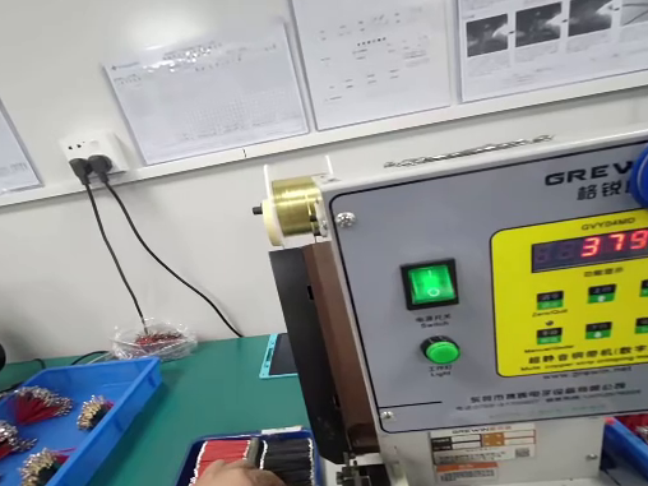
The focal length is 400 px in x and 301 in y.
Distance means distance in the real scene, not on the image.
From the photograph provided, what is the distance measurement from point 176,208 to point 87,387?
465 mm

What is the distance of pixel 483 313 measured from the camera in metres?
0.207

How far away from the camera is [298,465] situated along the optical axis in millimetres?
404

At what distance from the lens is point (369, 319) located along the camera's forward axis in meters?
0.207

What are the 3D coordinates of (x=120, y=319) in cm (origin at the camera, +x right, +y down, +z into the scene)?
(-46.8, 23.0, 85.6)

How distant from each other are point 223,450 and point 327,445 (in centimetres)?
25.7

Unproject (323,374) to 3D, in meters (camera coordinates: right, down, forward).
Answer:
(0.000, 0.120, 0.265)

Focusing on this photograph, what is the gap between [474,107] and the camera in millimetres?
716

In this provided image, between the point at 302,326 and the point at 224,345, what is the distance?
0.582m

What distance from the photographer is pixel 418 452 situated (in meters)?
0.346

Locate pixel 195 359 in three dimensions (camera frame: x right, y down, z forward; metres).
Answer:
(-0.254, 0.304, 0.737)

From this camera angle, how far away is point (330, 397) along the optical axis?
0.858 ft

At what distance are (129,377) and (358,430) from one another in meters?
0.549

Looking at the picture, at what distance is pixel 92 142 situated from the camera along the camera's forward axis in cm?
66.1

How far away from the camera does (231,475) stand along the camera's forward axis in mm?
300

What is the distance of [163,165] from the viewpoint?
721 mm

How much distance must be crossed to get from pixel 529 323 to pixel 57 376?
0.793m
